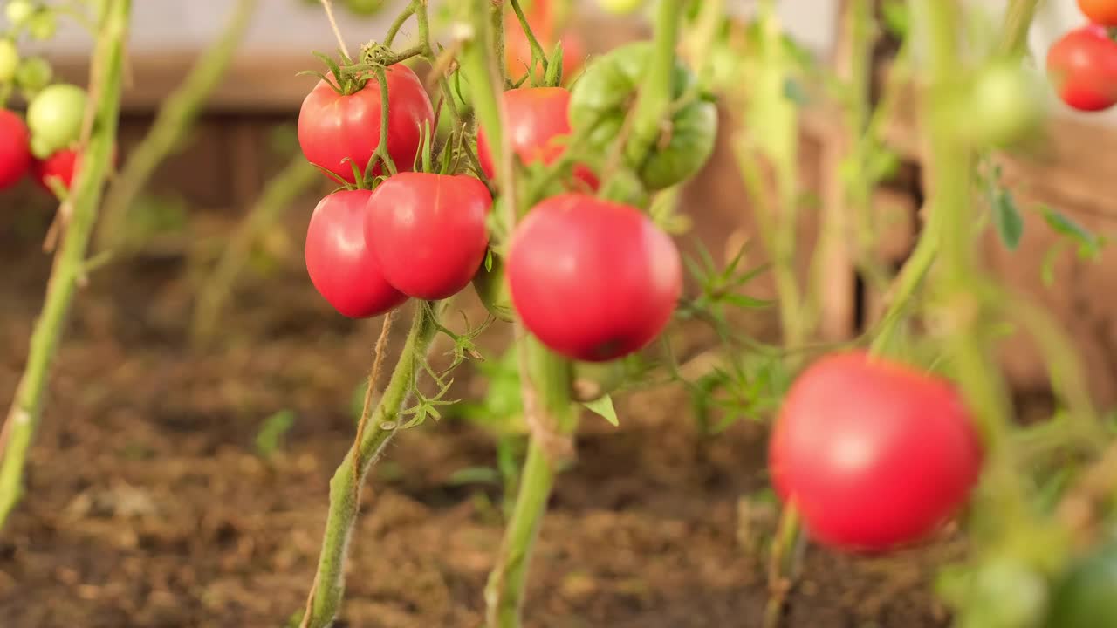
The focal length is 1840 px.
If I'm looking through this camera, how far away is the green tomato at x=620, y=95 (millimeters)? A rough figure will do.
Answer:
~782 millimetres
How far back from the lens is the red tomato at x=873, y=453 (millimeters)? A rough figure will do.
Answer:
~666 millimetres
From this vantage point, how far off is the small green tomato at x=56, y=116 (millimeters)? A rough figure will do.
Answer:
~1199 millimetres
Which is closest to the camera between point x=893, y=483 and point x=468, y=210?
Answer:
point x=893, y=483
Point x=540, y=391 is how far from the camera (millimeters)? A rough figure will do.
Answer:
~793 millimetres
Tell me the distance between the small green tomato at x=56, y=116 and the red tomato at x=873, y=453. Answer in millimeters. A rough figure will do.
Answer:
~715 millimetres
